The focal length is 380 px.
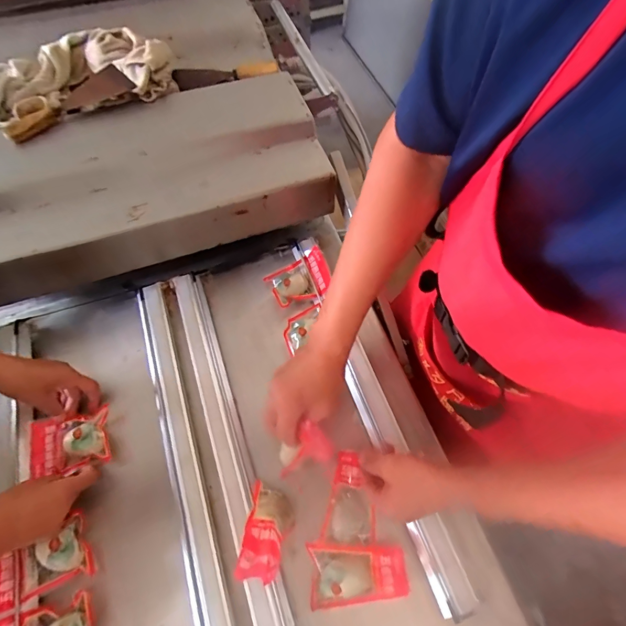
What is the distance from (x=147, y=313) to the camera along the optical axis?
0.648 m

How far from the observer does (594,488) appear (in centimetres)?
31.3

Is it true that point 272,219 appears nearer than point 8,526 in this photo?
No

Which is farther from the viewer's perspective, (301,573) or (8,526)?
(301,573)

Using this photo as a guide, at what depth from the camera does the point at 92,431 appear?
0.557 metres

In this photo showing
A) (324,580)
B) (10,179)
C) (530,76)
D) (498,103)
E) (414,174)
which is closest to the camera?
(530,76)

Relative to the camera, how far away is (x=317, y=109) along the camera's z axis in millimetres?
669

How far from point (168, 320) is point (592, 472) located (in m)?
0.617

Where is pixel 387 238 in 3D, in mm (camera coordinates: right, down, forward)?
(83, -84, 414)

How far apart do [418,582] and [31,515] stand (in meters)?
0.482

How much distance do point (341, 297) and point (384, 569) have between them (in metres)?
0.347

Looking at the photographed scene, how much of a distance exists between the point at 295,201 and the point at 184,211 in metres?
0.182

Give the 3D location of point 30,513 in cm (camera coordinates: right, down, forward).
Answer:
(-31.9, 22.5, 43.8)

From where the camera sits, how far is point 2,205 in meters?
0.570

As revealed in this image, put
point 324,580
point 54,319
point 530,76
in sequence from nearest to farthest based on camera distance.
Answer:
point 530,76 → point 324,580 → point 54,319

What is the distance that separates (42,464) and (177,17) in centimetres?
84.0

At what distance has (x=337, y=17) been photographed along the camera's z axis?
193.8 centimetres

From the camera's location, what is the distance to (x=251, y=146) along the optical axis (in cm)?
62.8

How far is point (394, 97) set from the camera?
224.9 centimetres

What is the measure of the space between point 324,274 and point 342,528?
1.266ft

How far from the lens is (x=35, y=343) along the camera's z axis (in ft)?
2.171

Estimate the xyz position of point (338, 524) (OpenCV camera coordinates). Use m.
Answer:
(0.035, 0.278, 0.505)

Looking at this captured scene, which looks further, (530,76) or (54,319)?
(54,319)
